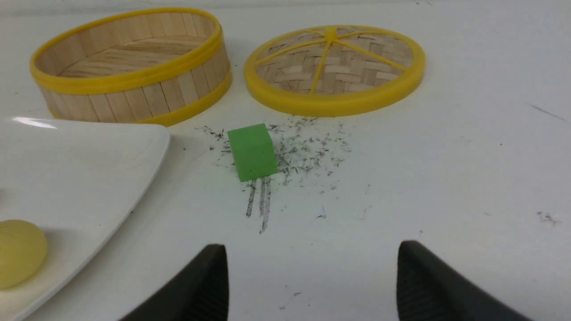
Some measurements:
Operator: Taking the green cube at (250, 141) as the reference point, is the plate at (80, 166) to the right or to the left in the picture?
Robot: left
Operator: Direction check: does moving the basket at (157, 75) to the green cube at (250, 141) mean going left or right in the image?
Robot: right
Operator: In comparison with the green cube at (250, 141), is the yellow bun positioned left or right in the photo?
Robot: left
Operator: Does the green cube at (250, 141) have a width below 1cm? Reply YES or NO.
Robot: NO
Operator: When the basket at (157, 75) is moved to the plate at (80, 166), is the motion up or down in the image?
Robot: down
Operator: Direction in the image for moving the basket at (157, 75) to the green cube at (250, 141)? Answer up or down.
Robot: down
